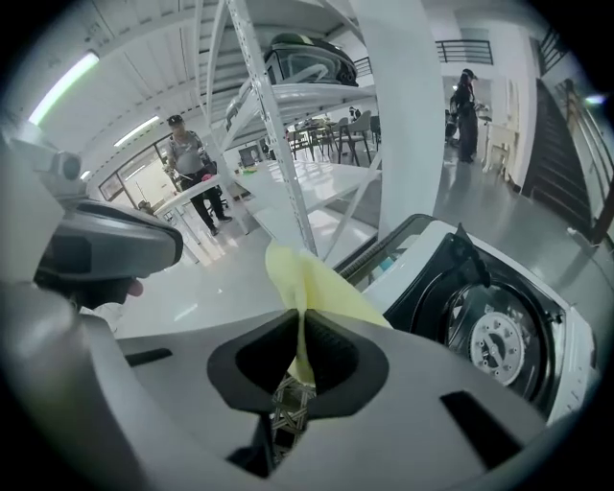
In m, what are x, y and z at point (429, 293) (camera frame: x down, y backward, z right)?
(0.052, -0.108, 0.119)

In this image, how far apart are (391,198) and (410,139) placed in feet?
0.91

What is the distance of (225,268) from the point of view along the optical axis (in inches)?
52.70

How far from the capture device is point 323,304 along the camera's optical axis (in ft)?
0.38

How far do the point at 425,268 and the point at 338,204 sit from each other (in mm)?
1226

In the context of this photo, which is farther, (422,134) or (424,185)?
(424,185)

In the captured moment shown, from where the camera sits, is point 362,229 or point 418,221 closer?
point 418,221

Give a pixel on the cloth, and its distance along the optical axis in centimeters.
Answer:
[304, 284], 12.4 centimeters

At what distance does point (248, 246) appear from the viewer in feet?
4.89

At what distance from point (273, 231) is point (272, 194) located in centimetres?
57.5

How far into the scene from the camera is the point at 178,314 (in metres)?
1.01

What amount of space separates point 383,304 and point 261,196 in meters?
0.84

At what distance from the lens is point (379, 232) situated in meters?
0.81

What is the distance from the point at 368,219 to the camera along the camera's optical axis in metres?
1.04

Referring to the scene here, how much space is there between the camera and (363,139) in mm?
1861

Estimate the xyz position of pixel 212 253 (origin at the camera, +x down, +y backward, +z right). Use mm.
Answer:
(167, -1578, -1119)

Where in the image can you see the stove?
[488,332]

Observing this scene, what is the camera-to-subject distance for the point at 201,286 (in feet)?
4.02
